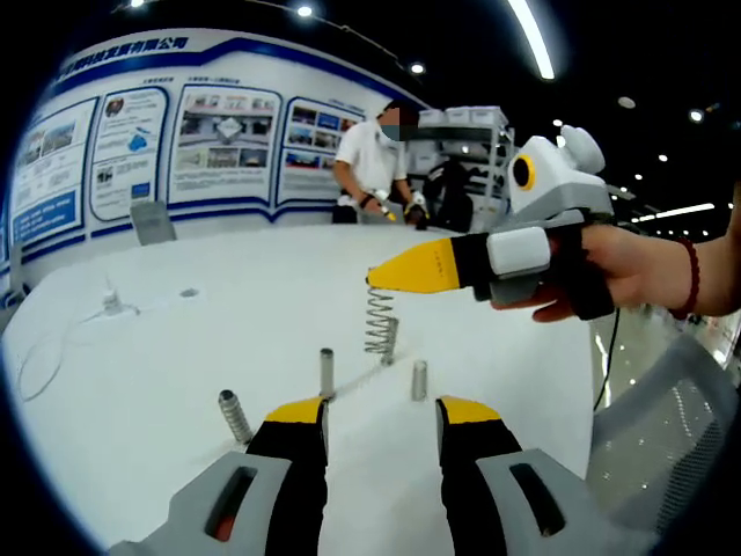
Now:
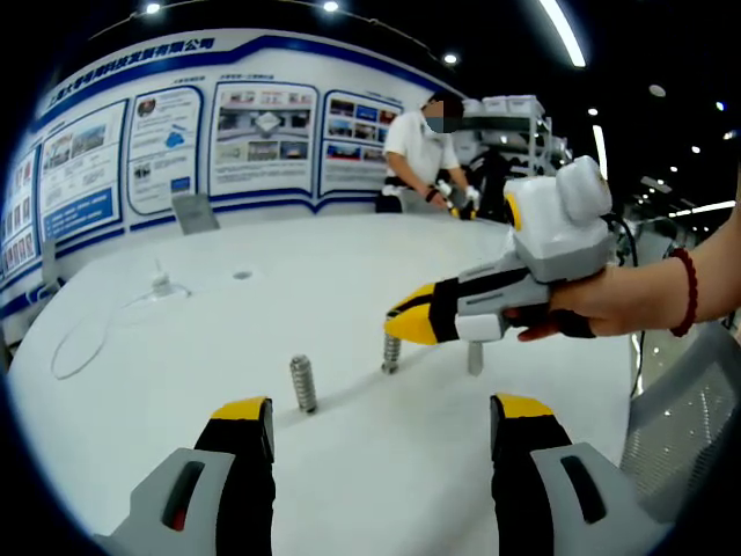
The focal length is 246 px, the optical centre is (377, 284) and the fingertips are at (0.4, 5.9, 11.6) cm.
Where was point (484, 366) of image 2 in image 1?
[429, 391]
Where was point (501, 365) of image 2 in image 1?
[450, 384]
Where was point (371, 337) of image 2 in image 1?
[308, 363]
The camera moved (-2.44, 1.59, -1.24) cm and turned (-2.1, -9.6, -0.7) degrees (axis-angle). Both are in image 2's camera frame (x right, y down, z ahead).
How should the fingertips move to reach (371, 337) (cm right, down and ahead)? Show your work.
Match in image 1: (308, 363)
Lens distortion: too large to triangulate
Depth ≈ 29.0 cm
Right of the camera ≈ -0.8 cm
Down from the camera ≈ 6.4 cm
Offset = (right, down, depth) - fingertips = (-0.8, 6.4, 29.0) - (0.4, 5.9, 11.6) = (-1.2, 0.5, 17.4) cm
Is that point where the fingertips would close? no
